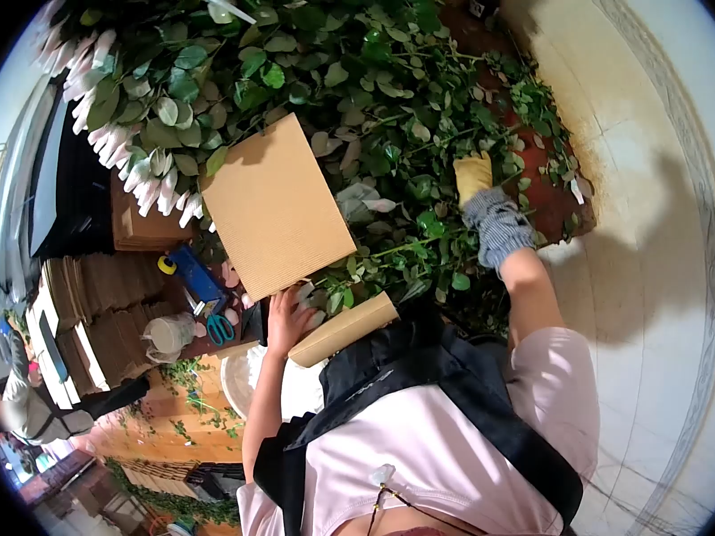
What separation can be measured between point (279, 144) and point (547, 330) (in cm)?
47.9

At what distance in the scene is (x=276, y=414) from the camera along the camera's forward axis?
45.4cm

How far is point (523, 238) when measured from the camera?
410 mm

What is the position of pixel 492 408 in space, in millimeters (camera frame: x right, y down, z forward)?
(106, 113, 180)

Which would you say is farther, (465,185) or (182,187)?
(465,185)

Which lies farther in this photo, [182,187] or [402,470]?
[182,187]

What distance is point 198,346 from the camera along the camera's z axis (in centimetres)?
66.1

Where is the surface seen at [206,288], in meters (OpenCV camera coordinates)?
(-0.388, 0.053, 0.627)

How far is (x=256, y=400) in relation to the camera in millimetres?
442

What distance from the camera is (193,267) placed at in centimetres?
64.1

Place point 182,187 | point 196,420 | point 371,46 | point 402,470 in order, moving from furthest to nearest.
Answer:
point 196,420 → point 182,187 → point 371,46 → point 402,470

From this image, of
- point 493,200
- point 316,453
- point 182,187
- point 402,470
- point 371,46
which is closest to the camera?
point 402,470

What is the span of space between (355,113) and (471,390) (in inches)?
19.72

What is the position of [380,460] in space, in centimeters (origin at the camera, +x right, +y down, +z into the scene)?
(1.8, 17.7, 20.7)

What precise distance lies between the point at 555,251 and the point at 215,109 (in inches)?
49.32

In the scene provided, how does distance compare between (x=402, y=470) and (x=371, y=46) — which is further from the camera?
(x=371, y=46)

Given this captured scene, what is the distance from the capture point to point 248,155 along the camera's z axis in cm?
43.2

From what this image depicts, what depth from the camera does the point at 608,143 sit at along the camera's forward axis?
1.554 feet

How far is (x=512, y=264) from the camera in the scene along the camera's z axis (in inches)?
15.83

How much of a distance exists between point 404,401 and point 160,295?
0.70 metres

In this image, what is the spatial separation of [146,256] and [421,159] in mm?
779

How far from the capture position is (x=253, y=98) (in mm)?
329

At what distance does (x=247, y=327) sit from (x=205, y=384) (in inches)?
52.67
